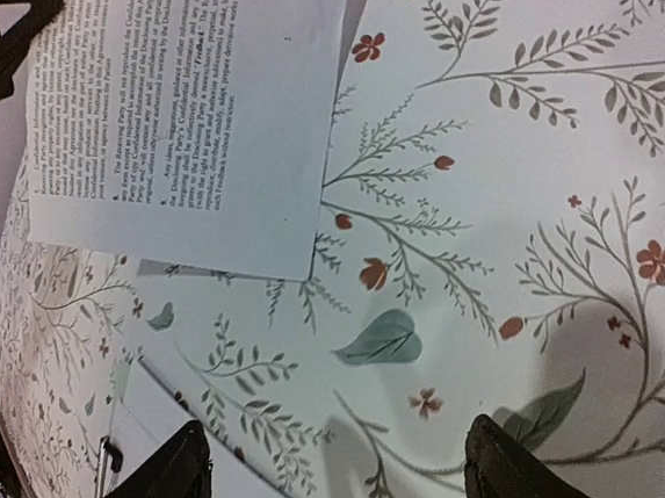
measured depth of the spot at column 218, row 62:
0.146 m
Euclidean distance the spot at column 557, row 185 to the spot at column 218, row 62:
0.136 m
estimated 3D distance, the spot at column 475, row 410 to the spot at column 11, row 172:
0.728 m
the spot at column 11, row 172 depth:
0.506 m
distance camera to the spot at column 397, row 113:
0.148 m
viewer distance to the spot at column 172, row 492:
0.069 m
